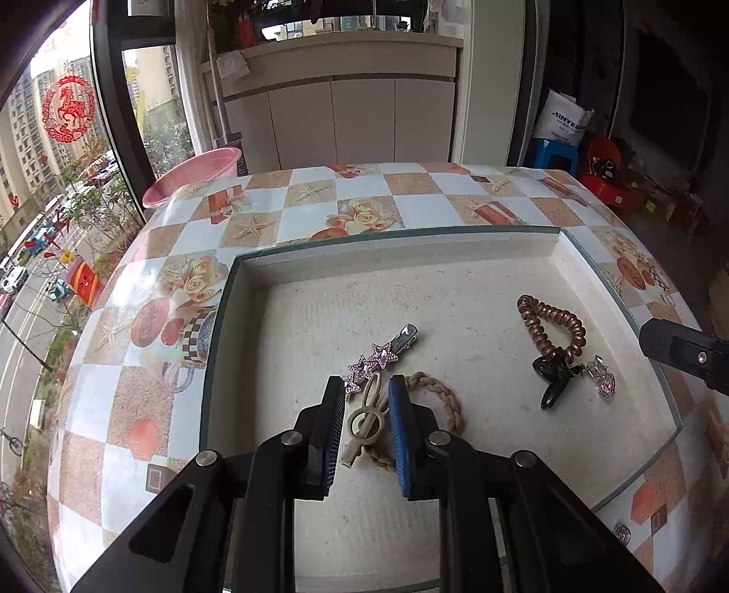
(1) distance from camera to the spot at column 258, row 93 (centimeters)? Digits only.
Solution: 91.2
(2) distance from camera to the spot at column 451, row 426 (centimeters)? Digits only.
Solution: 13.8
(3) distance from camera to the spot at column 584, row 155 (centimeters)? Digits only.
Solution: 115.7
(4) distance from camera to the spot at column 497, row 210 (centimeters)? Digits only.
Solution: 29.2
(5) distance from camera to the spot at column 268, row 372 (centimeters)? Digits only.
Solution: 16.9
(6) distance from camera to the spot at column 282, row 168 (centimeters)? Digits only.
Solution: 125.4
